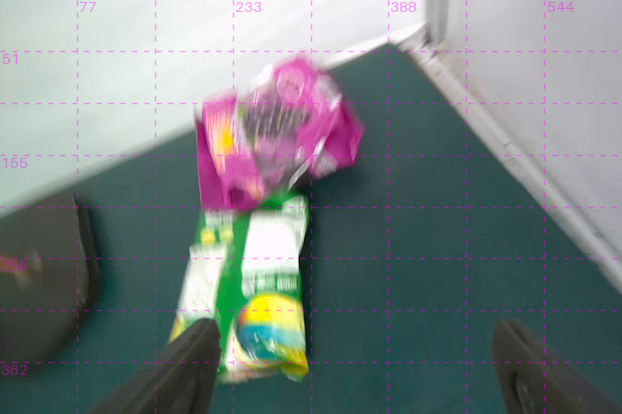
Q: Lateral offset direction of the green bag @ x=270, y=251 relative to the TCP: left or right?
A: Left, that's it.
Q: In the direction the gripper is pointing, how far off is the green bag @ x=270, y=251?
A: 0.139 m forward.
